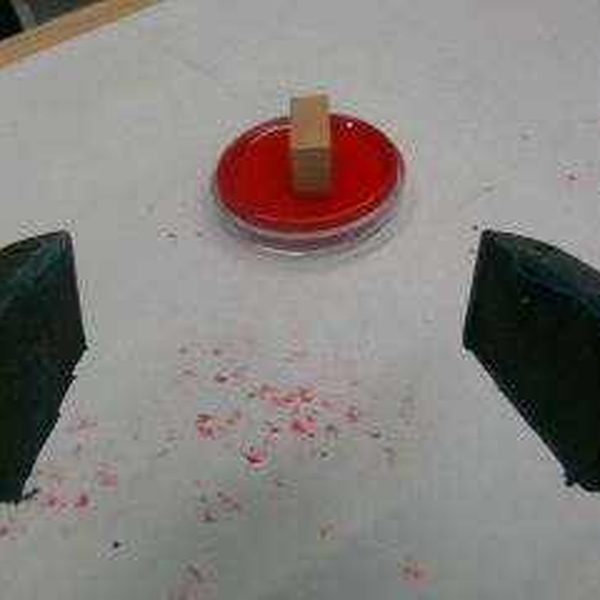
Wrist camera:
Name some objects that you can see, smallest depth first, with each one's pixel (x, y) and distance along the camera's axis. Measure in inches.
wooden block: [311, 146], 8.0 in
red petri dish: [253, 193], 8.8 in

